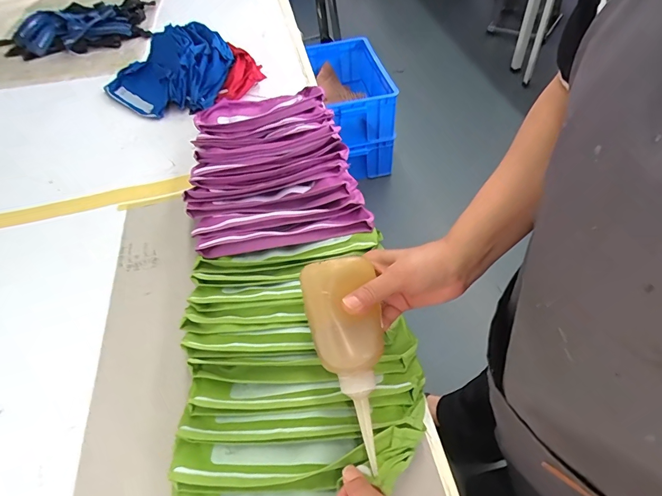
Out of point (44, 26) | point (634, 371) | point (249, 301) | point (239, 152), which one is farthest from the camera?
point (44, 26)

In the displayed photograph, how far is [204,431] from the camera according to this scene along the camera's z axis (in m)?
0.406

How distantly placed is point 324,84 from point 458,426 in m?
1.573

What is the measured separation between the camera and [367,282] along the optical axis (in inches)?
13.77

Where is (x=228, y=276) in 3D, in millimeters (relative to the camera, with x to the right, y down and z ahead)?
(-130, 36, 508)

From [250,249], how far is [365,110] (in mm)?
1178

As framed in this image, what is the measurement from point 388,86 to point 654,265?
158.5 centimetres

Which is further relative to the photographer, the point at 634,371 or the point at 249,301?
the point at 249,301

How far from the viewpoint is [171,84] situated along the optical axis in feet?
2.699

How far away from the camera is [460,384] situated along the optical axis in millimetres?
1098

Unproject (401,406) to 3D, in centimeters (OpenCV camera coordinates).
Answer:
(6.8, 15.4, 38.8)

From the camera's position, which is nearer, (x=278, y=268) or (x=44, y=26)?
(x=278, y=268)

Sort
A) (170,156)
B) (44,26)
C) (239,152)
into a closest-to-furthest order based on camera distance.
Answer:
(239,152), (170,156), (44,26)

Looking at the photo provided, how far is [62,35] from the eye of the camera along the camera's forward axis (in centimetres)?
113.3

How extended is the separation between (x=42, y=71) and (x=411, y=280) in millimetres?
1199

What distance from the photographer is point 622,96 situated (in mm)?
179

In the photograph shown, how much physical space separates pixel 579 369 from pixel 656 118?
0.137 meters

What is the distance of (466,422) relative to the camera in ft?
3.352

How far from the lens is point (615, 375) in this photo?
198 mm

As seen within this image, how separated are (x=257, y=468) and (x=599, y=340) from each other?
1.065 feet

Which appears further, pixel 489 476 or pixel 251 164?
pixel 489 476

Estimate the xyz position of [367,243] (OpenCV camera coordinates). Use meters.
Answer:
(0.046, -0.006, 0.502)

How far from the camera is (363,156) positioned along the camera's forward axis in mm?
1705
